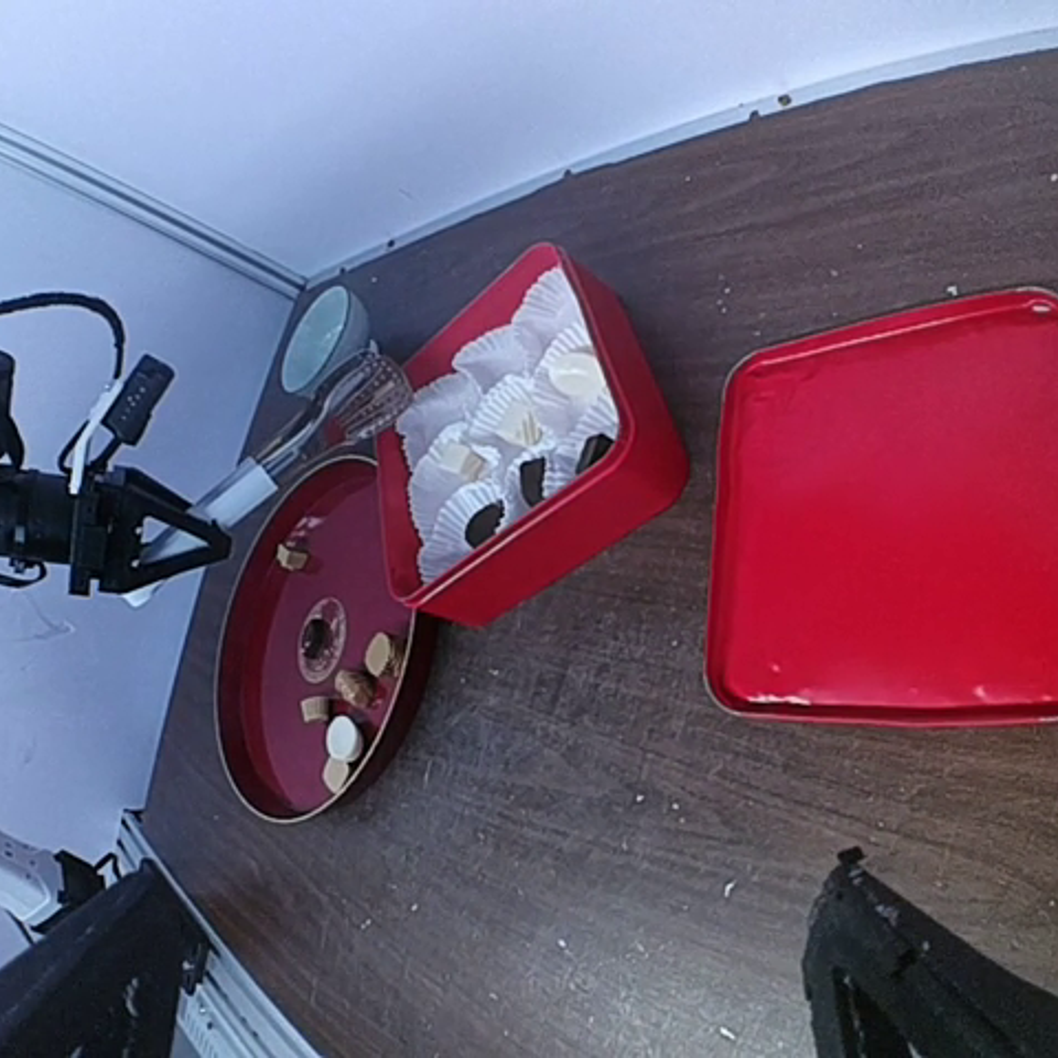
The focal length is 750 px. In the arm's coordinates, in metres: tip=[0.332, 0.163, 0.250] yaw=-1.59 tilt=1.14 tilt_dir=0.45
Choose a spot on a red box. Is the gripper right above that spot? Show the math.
Red box: pixel (642, 474)
Spot straight below the gripper: (917, 873)
Error right in the picture ≈ -0.083 m
Error up in the picture ≈ 0.206 m
Picture right, in the arm's axes = (cos(yaw), sin(yaw)) = (cos(-1.59), sin(-1.59)) = (-0.019, -1.000)
Picture up, in the arm's axes = (-sin(yaw), cos(yaw)) = (1.000, -0.019)
Move = error right × picture right + error up × picture up = -0.083 × (-0.019, -1.000) + 0.206 × (1.000, -0.019) = (0.208, 0.079) m
Target = tip + move = (0.332, 0.163) + (0.208, 0.079) = (0.540, 0.242) m
Length of the move = √(0.208² + 0.079²) = 0.222 m
Lined up (within 0.02 m)? 0.222 ≥ 0.02, so no
